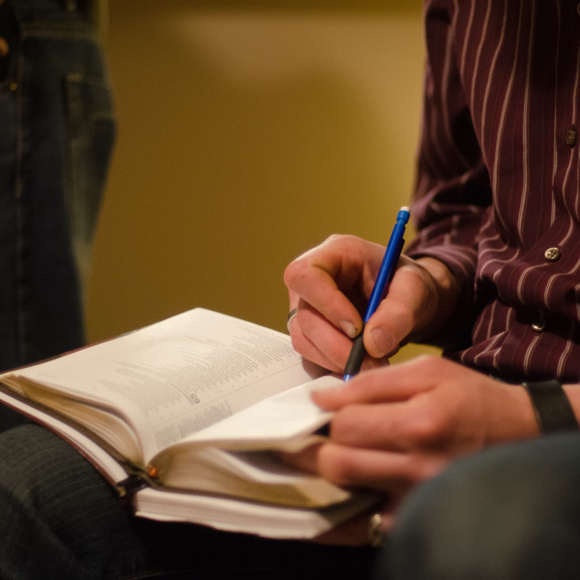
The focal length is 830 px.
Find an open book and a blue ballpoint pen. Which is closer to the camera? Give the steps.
Open book: at (194, 424), depth ≈ 54.6 cm
Blue ballpoint pen: at (379, 290), depth ≈ 62.7 cm
Comparison: 54.6 < 62.7
Closer: open book
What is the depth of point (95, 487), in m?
0.583
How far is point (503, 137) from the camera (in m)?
0.670
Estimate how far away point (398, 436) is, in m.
0.448
